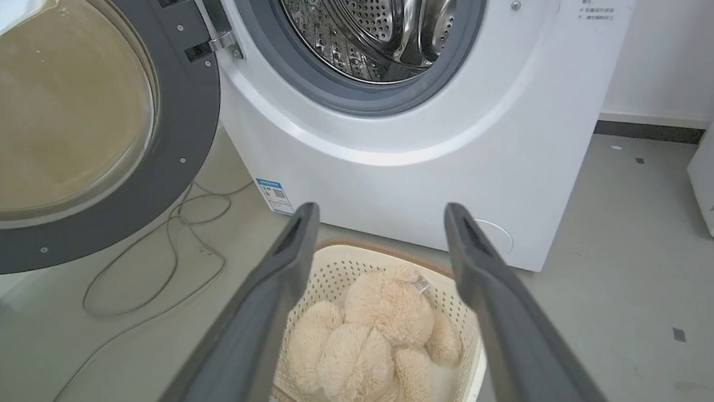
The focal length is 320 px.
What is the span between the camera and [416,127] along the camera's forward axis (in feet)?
1.508

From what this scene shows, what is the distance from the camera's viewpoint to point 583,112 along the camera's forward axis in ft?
1.080

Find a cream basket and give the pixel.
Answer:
[453, 300]

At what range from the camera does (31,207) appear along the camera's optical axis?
381 mm

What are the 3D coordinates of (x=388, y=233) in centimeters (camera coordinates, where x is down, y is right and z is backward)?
(6.8, 6.5, -65.8)

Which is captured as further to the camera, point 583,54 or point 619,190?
point 619,190

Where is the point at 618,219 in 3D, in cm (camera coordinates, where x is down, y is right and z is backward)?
(4.0, 54.8, -62.5)

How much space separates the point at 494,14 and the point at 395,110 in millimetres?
176

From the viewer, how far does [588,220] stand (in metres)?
0.638

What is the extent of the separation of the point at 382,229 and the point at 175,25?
0.476m

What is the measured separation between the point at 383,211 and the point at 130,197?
15.84 inches

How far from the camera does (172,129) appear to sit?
0.468m

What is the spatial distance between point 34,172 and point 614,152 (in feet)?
3.638

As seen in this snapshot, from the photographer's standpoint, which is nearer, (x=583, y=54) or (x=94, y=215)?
(x=583, y=54)

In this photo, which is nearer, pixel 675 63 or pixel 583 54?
pixel 583 54

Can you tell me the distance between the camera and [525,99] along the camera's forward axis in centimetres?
34.7

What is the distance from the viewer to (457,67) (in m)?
0.375

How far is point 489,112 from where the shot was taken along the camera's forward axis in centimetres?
39.4
